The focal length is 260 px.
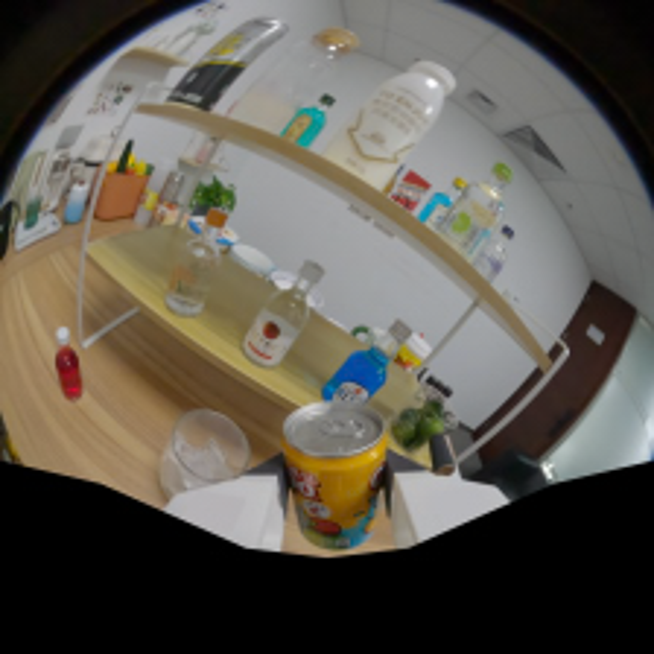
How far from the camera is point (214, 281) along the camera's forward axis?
0.284 m

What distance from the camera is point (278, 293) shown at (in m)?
0.201

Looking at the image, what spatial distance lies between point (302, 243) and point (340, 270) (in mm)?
367

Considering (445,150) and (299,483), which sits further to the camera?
(445,150)

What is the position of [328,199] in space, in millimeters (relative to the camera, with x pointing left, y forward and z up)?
(-10, 1760, 976)

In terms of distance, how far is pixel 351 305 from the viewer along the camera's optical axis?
210.6cm

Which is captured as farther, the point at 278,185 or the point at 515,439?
the point at 515,439

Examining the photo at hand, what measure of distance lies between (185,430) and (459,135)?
2367 mm

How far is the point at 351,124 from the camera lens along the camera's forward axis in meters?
0.132

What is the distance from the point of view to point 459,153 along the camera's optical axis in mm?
1453

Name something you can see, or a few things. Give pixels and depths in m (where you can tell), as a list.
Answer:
- wooden table [103,395]
- yellow can [337,474]: 0.091 m
- clear glass [205,448]

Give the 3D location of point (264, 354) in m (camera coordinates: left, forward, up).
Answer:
(0.053, 0.210, -0.022)

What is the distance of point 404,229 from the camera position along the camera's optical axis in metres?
0.142

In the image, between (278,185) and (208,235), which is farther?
(278,185)

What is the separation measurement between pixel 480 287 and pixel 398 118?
0.130 metres

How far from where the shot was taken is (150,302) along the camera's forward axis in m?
0.189

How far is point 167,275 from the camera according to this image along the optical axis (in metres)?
0.234

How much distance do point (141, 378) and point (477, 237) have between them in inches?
16.08
